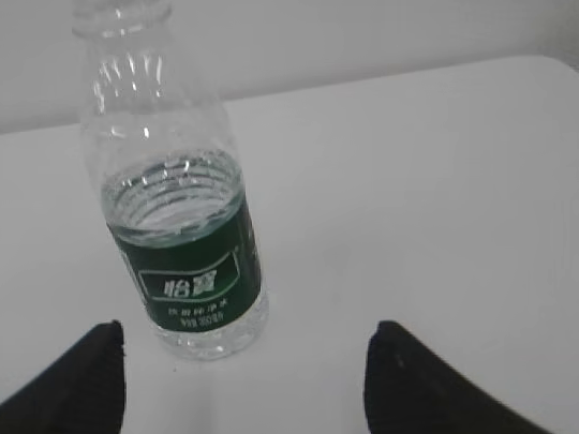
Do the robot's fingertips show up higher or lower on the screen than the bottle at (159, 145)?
lower

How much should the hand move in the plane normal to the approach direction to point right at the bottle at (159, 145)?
0.027 meters to the left, 0.025 meters up

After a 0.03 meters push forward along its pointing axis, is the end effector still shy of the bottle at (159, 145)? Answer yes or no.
yes

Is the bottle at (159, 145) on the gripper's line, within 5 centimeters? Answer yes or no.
yes

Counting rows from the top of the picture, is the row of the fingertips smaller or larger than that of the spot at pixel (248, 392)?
smaller

